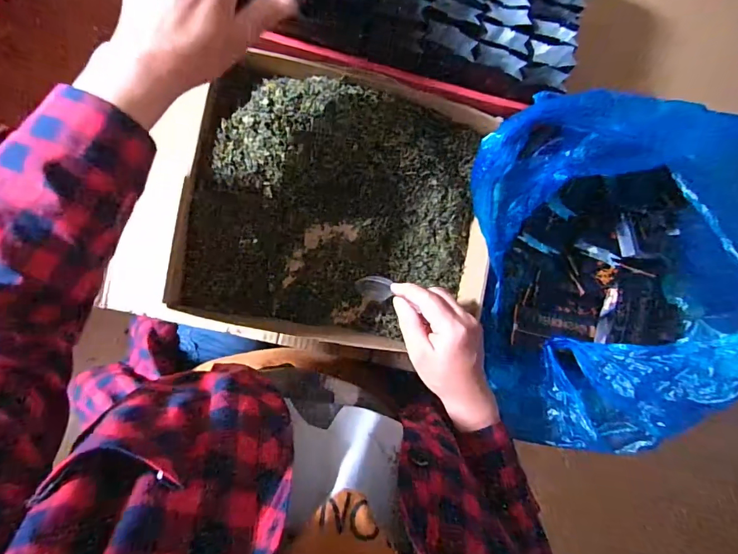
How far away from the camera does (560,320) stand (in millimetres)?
544

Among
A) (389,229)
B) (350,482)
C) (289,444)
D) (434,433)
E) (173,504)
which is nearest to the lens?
(173,504)

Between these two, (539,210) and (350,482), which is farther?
(539,210)

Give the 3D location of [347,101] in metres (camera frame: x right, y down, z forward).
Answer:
(-0.022, -0.181, 0.431)

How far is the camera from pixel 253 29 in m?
0.330

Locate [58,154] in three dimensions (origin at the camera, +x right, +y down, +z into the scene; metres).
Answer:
(-0.205, -0.081, 0.276)

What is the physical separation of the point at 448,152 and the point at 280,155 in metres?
0.191

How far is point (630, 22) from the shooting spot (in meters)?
0.820

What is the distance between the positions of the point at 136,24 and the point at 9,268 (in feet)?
0.624

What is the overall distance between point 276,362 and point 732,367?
1.493ft

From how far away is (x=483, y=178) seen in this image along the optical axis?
0.401m

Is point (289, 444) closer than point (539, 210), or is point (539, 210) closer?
point (289, 444)

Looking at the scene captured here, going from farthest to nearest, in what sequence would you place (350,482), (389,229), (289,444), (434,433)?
(389,229) > (434,433) > (289,444) > (350,482)

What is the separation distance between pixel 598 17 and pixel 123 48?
37.36 inches

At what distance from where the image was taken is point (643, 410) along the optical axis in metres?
0.432

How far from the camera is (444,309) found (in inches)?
15.78

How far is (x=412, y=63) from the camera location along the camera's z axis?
43.0 cm

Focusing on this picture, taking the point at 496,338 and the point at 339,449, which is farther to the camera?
the point at 496,338

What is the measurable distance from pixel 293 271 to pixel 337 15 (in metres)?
0.271

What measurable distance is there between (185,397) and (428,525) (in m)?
0.182

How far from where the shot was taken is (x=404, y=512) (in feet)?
0.862

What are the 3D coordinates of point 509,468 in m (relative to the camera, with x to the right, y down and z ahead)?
(0.136, 0.185, 0.403)

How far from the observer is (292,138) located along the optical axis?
0.423m
